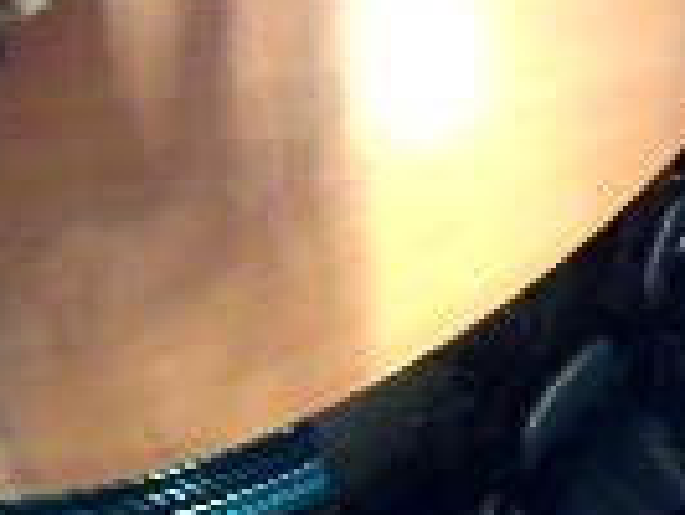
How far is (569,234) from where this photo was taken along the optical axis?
0.304 meters

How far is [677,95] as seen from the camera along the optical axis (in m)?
0.390

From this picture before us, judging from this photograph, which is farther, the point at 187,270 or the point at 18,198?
the point at 187,270

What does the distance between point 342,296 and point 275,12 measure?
13.6cm

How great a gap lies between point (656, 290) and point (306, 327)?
1848 mm

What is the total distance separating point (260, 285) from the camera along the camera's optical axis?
0.172 metres

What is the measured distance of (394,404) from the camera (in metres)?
1.542

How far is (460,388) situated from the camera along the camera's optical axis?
171.0 centimetres

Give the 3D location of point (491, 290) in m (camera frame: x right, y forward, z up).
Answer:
(0.104, 0.266, -0.027)

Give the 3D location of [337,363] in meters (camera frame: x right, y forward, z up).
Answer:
(-0.003, 0.216, -0.058)

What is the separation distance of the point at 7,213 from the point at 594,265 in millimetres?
2462

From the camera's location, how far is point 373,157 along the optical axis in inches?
6.83

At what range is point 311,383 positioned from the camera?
21.3 centimetres

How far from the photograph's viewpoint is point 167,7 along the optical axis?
106 millimetres

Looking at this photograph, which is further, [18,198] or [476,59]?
[476,59]

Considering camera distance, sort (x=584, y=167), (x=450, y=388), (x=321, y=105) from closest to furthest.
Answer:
(x=321, y=105), (x=584, y=167), (x=450, y=388)

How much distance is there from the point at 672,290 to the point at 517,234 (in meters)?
1.989

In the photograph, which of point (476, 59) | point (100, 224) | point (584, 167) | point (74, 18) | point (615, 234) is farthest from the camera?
point (615, 234)

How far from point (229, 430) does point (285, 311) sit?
0.076 meters

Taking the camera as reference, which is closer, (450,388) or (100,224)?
(100,224)

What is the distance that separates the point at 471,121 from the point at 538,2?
10.1 centimetres

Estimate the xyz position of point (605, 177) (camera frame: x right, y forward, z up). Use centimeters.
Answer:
(24.8, 31.2, 5.9)

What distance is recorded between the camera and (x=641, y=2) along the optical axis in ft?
0.876
